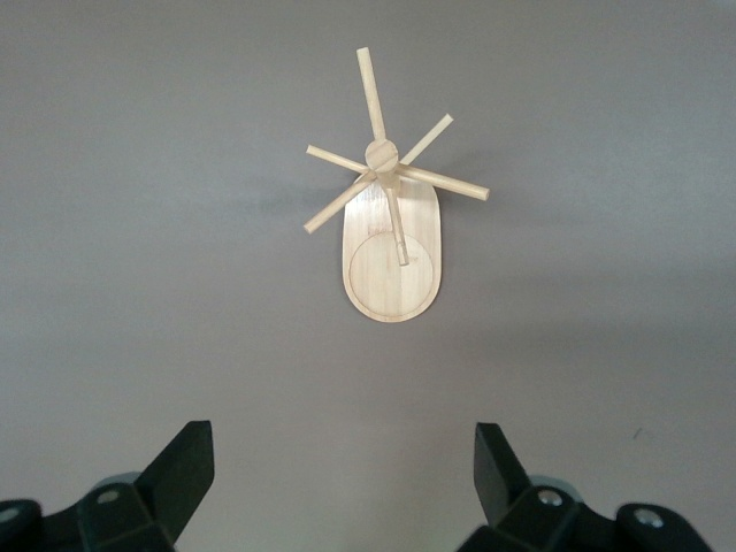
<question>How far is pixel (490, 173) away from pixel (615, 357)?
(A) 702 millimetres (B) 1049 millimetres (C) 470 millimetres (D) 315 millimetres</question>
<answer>D</answer>
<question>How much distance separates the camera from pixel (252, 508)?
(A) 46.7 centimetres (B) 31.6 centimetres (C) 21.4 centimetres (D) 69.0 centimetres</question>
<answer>D</answer>
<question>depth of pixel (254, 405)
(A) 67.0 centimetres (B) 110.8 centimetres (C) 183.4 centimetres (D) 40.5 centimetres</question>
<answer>A</answer>
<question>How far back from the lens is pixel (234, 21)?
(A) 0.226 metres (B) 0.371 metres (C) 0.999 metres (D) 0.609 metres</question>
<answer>D</answer>
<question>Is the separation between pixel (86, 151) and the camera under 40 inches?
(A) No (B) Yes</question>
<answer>B</answer>
